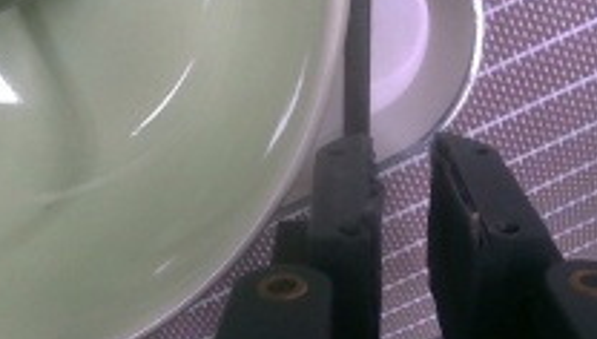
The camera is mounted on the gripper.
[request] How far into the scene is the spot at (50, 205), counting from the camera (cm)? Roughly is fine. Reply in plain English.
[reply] The camera is separated from the spot at (50, 205) by 14cm.
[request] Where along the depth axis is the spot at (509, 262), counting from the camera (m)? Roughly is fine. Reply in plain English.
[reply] Measured from the camera, the spot at (509, 262) is 0.07m away.
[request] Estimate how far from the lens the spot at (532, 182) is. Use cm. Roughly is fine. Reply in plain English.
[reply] The spot at (532, 182) lies at roughly 16cm from the camera.
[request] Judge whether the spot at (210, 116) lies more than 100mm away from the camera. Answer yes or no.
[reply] Yes
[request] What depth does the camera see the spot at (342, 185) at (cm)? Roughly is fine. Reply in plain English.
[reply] In this image, the depth of the spot at (342, 185) is roughly 9cm.
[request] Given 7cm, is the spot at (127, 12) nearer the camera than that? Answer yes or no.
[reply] No
